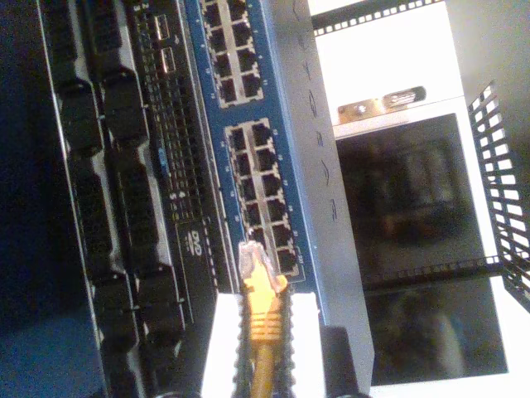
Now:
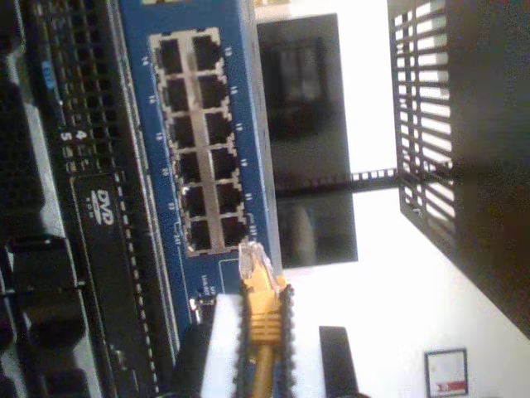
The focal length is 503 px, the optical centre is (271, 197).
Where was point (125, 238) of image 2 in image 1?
[209, 265]
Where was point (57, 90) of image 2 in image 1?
[167, 166]
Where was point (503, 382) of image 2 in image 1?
out of view
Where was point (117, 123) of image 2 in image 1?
[203, 185]
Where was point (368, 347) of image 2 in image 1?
out of view
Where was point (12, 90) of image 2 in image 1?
[141, 168]
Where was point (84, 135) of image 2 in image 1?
[184, 195]
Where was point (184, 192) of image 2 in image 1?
[251, 233]
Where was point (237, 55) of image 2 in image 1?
[282, 134]
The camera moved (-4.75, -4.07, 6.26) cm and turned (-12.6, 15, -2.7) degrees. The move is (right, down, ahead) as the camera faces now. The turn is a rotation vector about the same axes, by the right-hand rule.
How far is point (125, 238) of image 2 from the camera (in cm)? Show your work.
Same point in image 1: (209, 265)
Lens distortion: small
Corrected for the turn = (209, 265) rotated by (12.6, -15, 2.7) degrees = (67, 148)
Parallax in y = 148 − 238 = -90 px
Pixels from centre = 148 − 197 = -49 px
Depth = (focal length × move down − pixels from centre × move ahead) ÷ parallax = (503 × (-4.07) − (-49) × 6.26) ÷ (-90) = (-2047.21 − (-306.74)) ÷ (-90) = -1740.47 ÷ (-90) = 19.3 cm
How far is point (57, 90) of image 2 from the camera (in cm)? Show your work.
Same point in image 1: (167, 166)
Lens distortion: small
Corrected for the turn = (167, 166) rotated by (12.6, -15, 2.7) degrees = (14, 33)
Parallax in y = 33 − 90 = -57 px
Pixels from centre = 33 − 197 = -164 px
Depth = (focal length × move down − pixels from centre × move ahead) ÷ parallax = (503 × (-4.07) − (-164) × 6.26) ÷ (-57) = (-2047.21 − (-1026.64)) ÷ (-57) = -1020.57 ÷ (-57) = 17.9 cm
